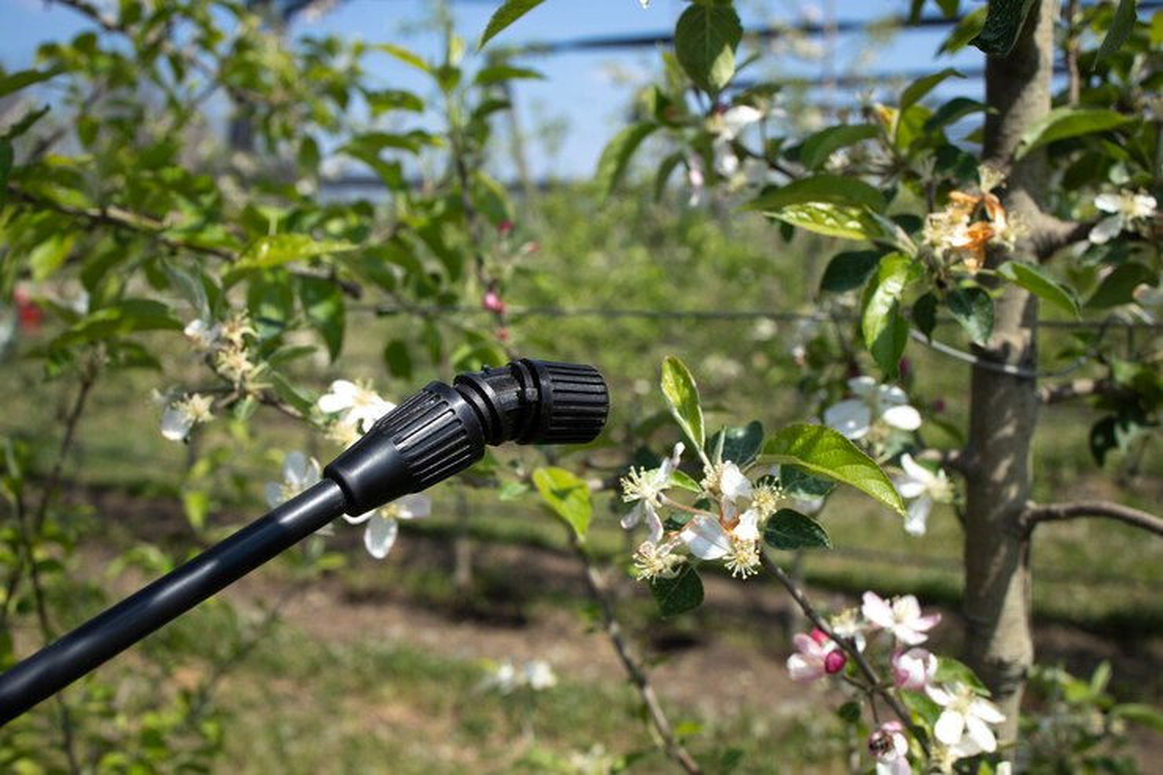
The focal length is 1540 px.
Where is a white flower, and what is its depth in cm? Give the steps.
Position in the image: (648, 494)
Endpoints: (632, 528), (676, 444)
Size in pixels = √((676 − 632)² + (528 − 444)²) = 95 px
True size ≈ 3.5 cm
Distance = focal length × true size / size in pixels = 1540 × 3.5 / 95 = 56.7 cm
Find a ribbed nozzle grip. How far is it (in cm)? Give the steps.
Position in the image: (569, 403)
Endpoints: (568, 442), (571, 363)
Size in pixels = √((571 − 568)² + (442 − 363)²) = 79 px
True size ≈ 2.8 cm
Distance = focal length × true size / size in pixels = 1540 × 2.8 / 79 = 54.6 cm
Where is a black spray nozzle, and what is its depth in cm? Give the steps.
Position in the image: (469, 428)
Endpoints: (324, 475), (604, 381)
Size in pixels = √((604 − 324)² + (475 − 381)²) = 295 px
True size ≈ 9.9 cm
Distance = focal length × true size / size in pixels = 1540 × 9.9 / 295 = 51.7 cm
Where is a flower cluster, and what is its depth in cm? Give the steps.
Position in the image: (703, 522)
Endpoints: (623, 522), (777, 510)
Size in pixels = √((777 − 623)² + (522 − 510)²) = 154 px
True size ≈ 5.7 cm
Distance = focal length × true size / size in pixels = 1540 × 5.7 / 154 = 57.0 cm
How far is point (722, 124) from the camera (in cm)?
78.9
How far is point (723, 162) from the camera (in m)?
0.817
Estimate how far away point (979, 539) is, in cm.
76.2
